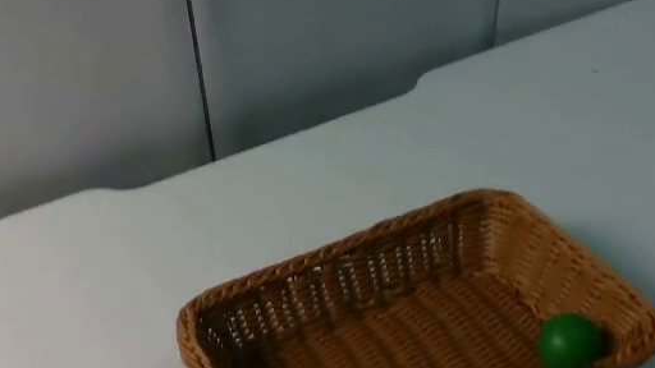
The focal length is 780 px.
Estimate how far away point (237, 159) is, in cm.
83.1
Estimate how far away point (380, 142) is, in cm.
83.4
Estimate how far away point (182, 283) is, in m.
0.679
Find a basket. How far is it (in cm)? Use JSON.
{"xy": [321, 263], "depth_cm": 59.6}
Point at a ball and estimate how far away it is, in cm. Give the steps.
Position in the image: (569, 341)
Opposite edges: (537, 343), (610, 343)
Size in the image = 610 − 537 = 73 px
Actual size ≈ 4.7 cm
Depth = focal length × actual size / size in the image = 780 × 4.7 / 73 = 50.2 cm
